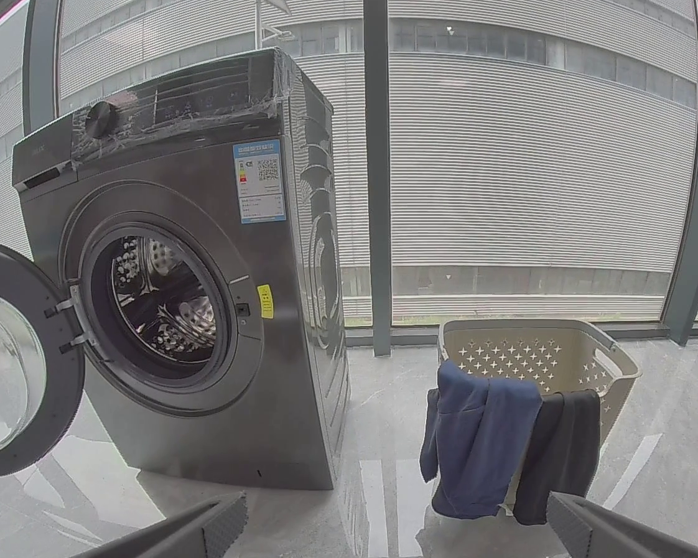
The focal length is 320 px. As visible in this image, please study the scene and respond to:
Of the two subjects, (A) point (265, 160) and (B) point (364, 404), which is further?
(B) point (364, 404)

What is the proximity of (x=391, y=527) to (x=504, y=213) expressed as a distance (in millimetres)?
1144

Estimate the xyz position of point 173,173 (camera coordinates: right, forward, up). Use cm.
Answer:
(-26.3, 45.6, 16.2)

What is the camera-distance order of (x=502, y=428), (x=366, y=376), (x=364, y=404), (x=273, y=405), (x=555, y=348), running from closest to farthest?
(x=502, y=428), (x=273, y=405), (x=555, y=348), (x=364, y=404), (x=366, y=376)

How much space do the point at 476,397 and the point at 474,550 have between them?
0.360 metres

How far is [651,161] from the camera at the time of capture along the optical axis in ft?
3.376

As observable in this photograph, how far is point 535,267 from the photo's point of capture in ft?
4.064

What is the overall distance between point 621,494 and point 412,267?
1.045 m

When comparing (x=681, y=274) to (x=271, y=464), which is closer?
(x=271, y=464)

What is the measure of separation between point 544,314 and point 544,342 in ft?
2.479

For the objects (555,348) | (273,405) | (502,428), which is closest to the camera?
(502,428)

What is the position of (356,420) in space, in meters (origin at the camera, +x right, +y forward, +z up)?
(0.017, 0.895, -0.415)

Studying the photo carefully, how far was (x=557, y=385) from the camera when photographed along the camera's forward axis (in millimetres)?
690

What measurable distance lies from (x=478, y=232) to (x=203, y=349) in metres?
1.050

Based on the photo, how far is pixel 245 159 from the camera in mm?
440

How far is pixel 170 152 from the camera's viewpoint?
17.51 inches

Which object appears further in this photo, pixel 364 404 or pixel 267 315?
pixel 364 404

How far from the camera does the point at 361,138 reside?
112.9 centimetres

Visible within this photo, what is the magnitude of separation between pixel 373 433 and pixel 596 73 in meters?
1.571

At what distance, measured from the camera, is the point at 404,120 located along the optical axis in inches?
44.34

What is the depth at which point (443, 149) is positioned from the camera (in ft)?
3.741

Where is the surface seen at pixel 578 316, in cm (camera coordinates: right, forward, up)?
(107.6, 128.8, -14.5)

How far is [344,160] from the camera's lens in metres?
1.163
